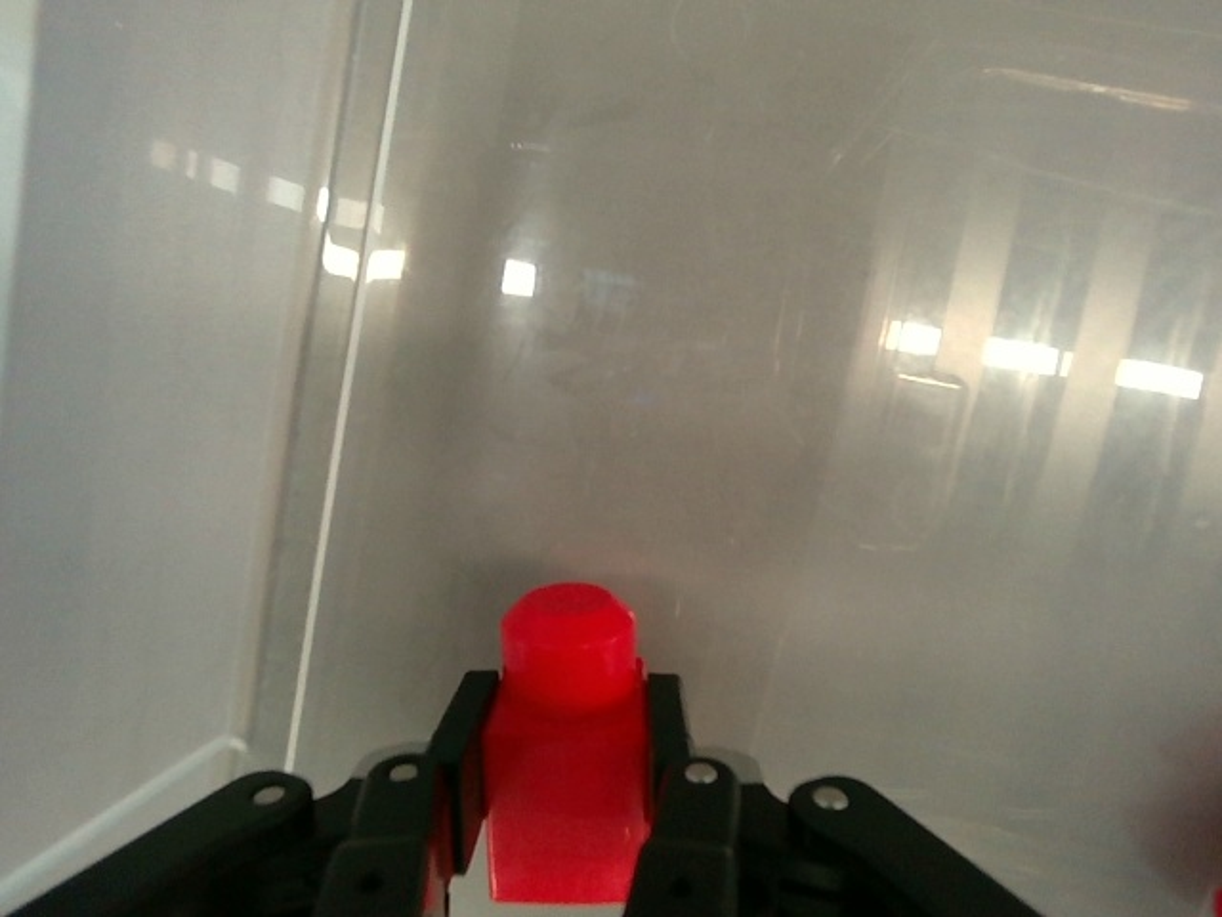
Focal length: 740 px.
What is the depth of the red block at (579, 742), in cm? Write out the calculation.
Actual span ≈ 3.0 cm
Opposite edges: (483, 745), (645, 741)
Span in pixels = √((645 - 483)² + (745 - 741)²) = 162 px
Distance from the camera = focal length × actual span / span in pixels = 740 × 3.0 / 162 = 13.7 cm
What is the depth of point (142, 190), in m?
0.17
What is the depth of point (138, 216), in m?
0.17
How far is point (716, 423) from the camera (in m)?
0.16
